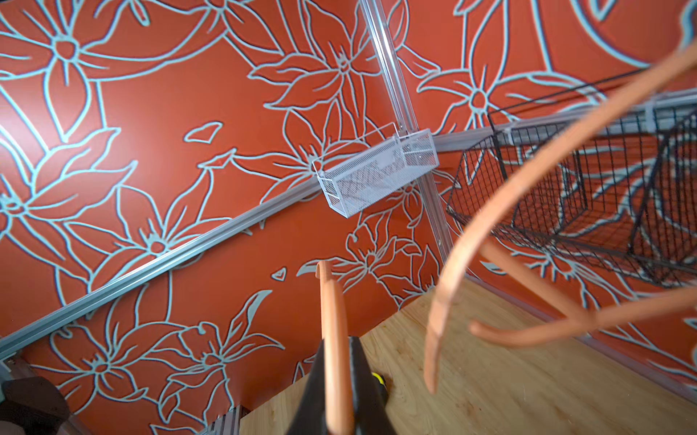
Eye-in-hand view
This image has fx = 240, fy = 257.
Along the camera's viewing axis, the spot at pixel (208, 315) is 61.2 cm out.
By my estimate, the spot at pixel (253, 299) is 64.1 cm from the camera.
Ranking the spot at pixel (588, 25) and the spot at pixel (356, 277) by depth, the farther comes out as the spot at pixel (356, 277).
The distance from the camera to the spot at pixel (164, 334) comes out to 59.0 cm.
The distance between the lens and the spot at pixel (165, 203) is 54.9 cm.
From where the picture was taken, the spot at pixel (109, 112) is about 49.6 cm away.
